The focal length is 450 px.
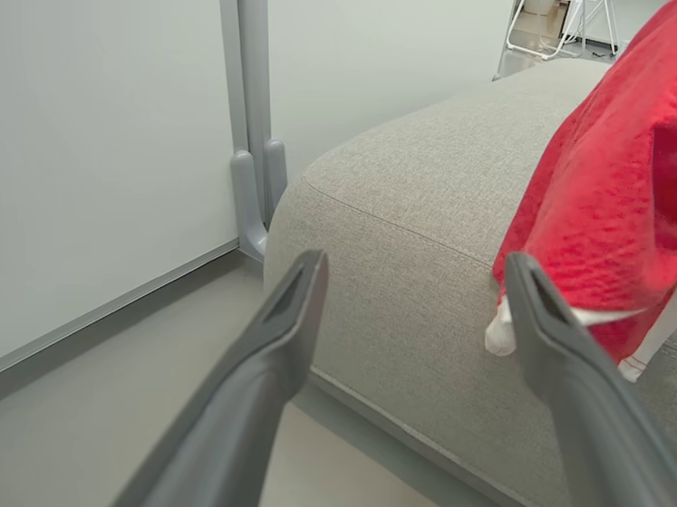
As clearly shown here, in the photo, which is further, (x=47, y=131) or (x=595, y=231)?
(x=47, y=131)

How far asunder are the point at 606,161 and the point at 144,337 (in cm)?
71.6

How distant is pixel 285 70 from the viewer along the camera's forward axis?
0.739m

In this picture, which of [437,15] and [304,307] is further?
[437,15]

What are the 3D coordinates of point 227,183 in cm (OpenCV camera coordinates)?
(-17.9, -11.6, 75.0)

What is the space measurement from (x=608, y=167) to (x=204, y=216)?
0.670 metres

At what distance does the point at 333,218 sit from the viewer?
44.8 cm

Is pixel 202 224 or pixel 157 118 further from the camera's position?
pixel 202 224

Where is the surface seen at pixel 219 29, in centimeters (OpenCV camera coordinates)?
(-16.3, -31.2, 62.4)

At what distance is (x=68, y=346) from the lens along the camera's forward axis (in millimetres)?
708

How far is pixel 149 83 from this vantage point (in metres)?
0.587

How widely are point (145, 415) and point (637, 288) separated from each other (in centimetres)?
62.4

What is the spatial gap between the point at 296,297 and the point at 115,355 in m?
0.698

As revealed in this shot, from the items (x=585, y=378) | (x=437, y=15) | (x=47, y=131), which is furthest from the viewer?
(x=437, y=15)

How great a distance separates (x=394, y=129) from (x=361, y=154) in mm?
86

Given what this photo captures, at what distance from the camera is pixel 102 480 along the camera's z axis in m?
0.549

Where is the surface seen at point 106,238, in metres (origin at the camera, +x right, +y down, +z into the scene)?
(-0.308, -0.021, 0.633)

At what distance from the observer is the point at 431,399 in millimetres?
428

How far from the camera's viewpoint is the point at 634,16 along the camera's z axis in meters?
3.079

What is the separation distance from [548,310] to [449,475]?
0.537 m

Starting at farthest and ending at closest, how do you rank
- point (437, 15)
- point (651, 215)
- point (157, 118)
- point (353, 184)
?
point (437, 15) → point (157, 118) → point (353, 184) → point (651, 215)

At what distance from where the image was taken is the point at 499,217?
391mm

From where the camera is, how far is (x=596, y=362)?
74mm
